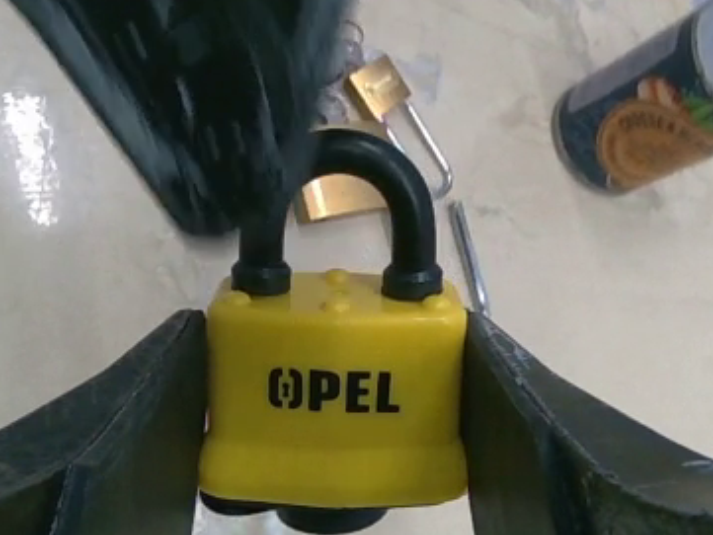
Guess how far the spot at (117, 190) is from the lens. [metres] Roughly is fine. 0.34
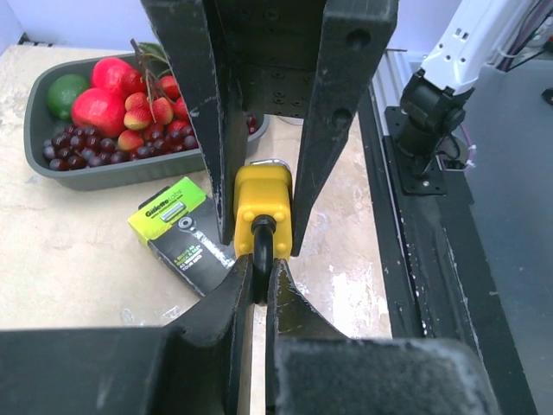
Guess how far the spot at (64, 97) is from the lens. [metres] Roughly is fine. 0.53
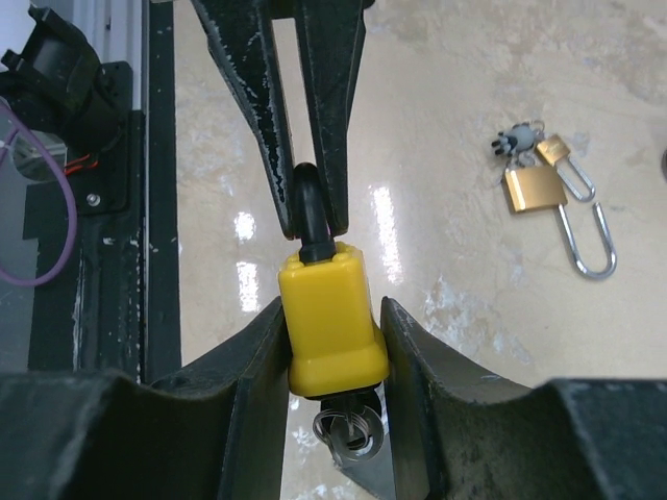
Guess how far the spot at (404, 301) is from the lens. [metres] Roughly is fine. 0.41
